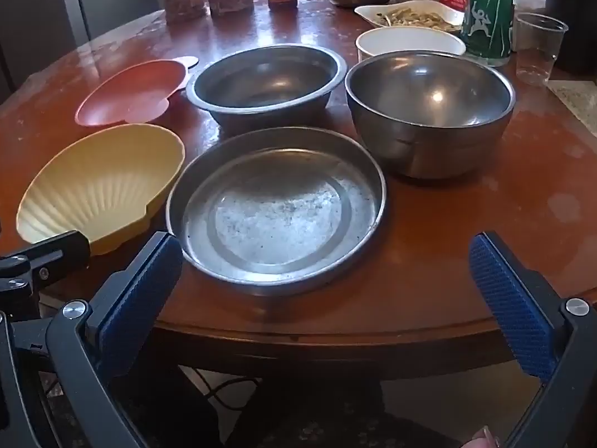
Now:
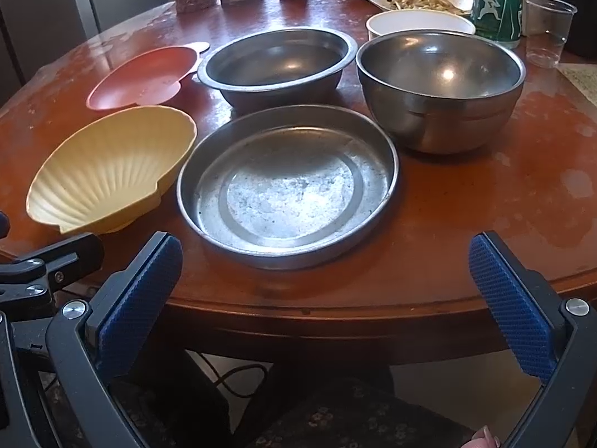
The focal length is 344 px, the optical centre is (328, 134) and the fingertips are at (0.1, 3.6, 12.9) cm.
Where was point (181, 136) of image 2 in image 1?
[170, 157]
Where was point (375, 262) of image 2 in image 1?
[363, 289]
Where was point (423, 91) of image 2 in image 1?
[412, 119]
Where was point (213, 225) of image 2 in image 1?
[202, 249]
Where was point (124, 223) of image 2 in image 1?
[114, 245]
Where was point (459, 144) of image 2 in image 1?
[447, 170]
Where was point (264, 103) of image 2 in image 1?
[252, 125]
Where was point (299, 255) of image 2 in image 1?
[288, 282]
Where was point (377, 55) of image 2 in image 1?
[366, 78]
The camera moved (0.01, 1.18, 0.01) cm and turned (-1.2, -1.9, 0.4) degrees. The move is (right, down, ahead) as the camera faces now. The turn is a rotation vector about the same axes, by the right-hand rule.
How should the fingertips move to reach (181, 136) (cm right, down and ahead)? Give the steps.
Same point in image 1: (170, 157)
Lens distortion: too large to triangulate
Depth ≈ 24.7 cm
Right of the camera ≈ -11.2 cm
Down from the camera ≈ 0.1 cm
Offset = (right, down, depth) − fingertips = (-11.2, 0.1, 24.7) − (0.1, 3.6, 12.9) = (-11.3, -3.5, 11.8) cm
Between the fingers? no
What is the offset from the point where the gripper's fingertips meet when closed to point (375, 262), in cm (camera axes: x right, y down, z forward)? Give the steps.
Same point in image 1: (363, 289)
Lens distortion: too large to triangulate
Depth ≈ 17.2 cm
Right of the camera ≈ 2.5 cm
Down from the camera ≈ 6.8 cm
Offset = (right, down, depth) − fingertips = (2.5, 6.8, 17.2) − (0.1, 3.6, 12.9) = (2.4, 3.2, 4.3) cm
Between the fingers? no
